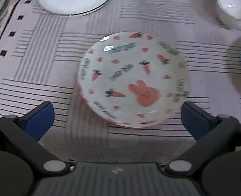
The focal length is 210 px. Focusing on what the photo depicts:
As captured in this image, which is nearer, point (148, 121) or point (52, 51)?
point (148, 121)

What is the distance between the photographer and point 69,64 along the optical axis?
0.43m

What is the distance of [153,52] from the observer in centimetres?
42.6

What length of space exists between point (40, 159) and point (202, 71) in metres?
0.41

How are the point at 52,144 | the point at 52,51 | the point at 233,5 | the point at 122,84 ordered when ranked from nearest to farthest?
1. the point at 52,144
2. the point at 122,84
3. the point at 52,51
4. the point at 233,5

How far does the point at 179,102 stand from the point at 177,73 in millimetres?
65

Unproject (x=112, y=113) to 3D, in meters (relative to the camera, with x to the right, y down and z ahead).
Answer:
(-0.014, 0.027, 0.369)

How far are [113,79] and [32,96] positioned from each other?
0.523 feet

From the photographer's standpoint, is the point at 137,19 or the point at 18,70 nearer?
the point at 18,70

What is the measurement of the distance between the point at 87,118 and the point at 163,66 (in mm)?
178

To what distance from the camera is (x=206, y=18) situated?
499mm

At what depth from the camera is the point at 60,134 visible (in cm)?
36.4

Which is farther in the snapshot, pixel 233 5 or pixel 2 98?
pixel 233 5

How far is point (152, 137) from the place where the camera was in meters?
0.37

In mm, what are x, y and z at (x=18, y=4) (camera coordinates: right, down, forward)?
(-282, -243, 496)

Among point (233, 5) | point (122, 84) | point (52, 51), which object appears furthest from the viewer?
point (233, 5)

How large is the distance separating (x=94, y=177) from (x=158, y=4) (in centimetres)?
53.4

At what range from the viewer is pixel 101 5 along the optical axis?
0.49 metres

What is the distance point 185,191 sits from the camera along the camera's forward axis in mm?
54

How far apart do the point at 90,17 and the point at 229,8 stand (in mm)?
372

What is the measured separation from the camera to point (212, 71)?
42.6 cm

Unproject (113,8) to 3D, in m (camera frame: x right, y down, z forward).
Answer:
(-0.016, -0.222, 0.501)

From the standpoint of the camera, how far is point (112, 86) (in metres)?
0.40
